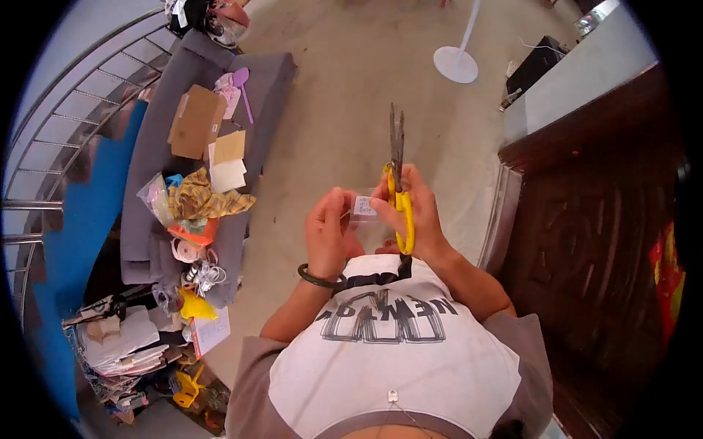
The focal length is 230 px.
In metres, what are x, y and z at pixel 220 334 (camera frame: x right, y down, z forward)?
(-1.111, 1.043, 1.526)

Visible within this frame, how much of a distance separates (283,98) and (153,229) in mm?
1264

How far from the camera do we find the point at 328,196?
0.28 m

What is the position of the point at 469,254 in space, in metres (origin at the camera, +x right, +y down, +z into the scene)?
(0.848, 0.277, 1.395)

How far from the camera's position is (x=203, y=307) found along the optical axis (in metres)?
1.26

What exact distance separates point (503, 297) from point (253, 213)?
1484mm

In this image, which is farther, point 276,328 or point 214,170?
point 214,170

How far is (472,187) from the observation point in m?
1.37

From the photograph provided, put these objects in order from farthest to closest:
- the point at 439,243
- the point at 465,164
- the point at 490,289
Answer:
the point at 465,164, the point at 490,289, the point at 439,243

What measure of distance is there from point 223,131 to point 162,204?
62.0 centimetres

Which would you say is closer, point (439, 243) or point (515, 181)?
point (439, 243)

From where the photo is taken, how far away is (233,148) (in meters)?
1.20

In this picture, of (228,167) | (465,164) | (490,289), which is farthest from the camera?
(465,164)

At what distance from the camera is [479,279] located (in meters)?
0.29

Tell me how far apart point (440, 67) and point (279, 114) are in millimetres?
1291

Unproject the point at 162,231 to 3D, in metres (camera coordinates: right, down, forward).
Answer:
(-1.201, 0.108, 1.081)

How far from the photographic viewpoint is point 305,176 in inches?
57.34

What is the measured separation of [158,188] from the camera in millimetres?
1030

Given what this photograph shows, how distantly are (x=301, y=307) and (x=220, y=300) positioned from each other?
4.513ft

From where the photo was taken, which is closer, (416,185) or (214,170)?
(416,185)

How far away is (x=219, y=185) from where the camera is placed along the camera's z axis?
1.24 metres

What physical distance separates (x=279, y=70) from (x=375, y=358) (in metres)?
1.58

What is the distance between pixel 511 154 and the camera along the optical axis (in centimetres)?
124.9
